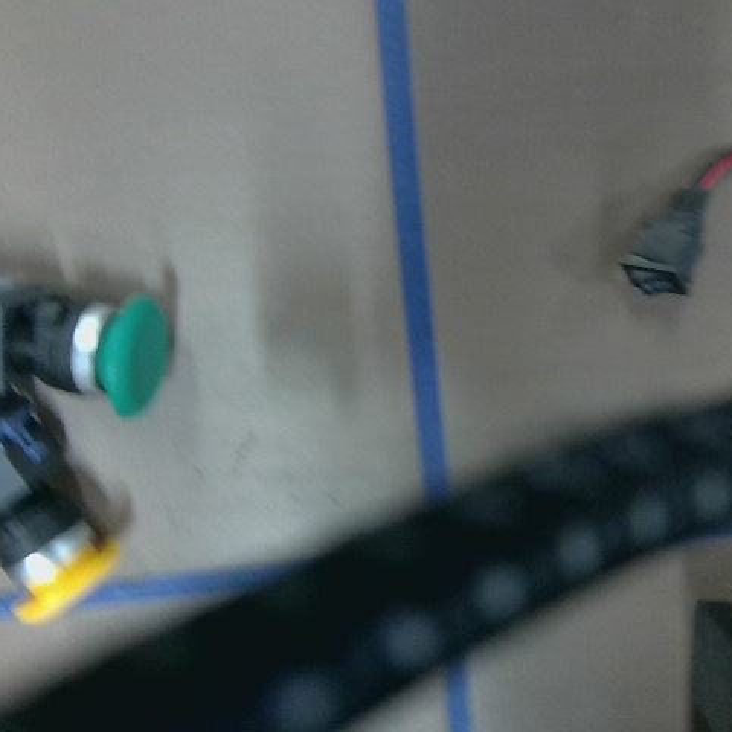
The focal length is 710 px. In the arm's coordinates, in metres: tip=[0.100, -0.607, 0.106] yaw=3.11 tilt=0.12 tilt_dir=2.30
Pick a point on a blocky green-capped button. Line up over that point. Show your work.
Blocky green-capped button: pixel (133, 349)
Going straight down, the gripper lands at: (427, 461)
Offset right in the image: about -0.093 m
Offset up in the image: about 0.053 m
Image right, in the arm's axes = (cos(yaw), sin(yaw)) = (cos(3.11), sin(3.11)) = (-1.000, 0.032)
Image up, in the arm's axes = (-sin(yaw), cos(yaw)) = (-0.032, -1.000)
Move = offset right * image right + offset up * image up = -0.093 * (-1.000, 0.032) + 0.053 * (-0.032, -1.000) = (0.091, -0.056) m
New position = tip + move = (0.100, -0.607) + (0.091, -0.056) = (0.191, -0.663) m
Length of the move = sqrt(0.091^2 + (-0.056)^2) = 0.107 m
Lined up before moving (within 0.02 m)? 0.107 >= 0.02, so no
